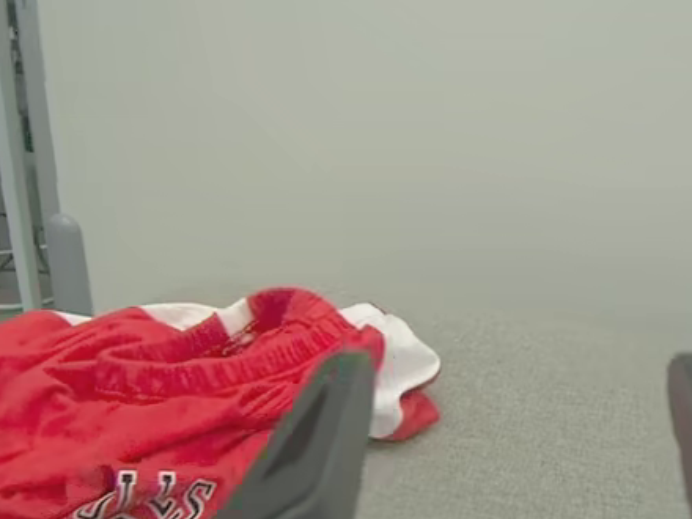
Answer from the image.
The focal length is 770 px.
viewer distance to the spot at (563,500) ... 0.313m.
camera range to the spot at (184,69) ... 0.905m.
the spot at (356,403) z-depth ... 0.097m.
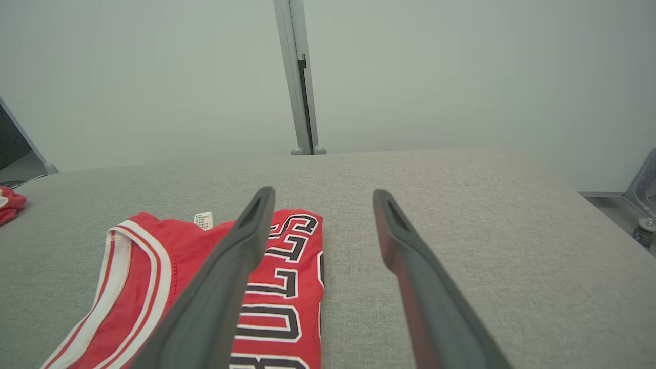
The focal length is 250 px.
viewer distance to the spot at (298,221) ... 0.249m.
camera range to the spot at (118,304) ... 0.213m.
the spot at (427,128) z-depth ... 0.704m.
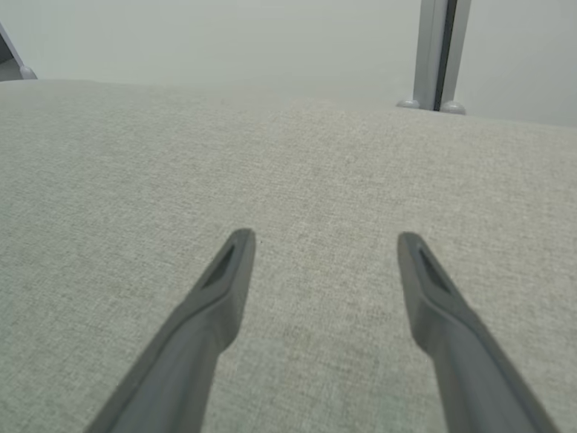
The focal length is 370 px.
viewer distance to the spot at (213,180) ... 0.238m.
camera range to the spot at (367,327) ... 0.144m.
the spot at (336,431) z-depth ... 0.119m.
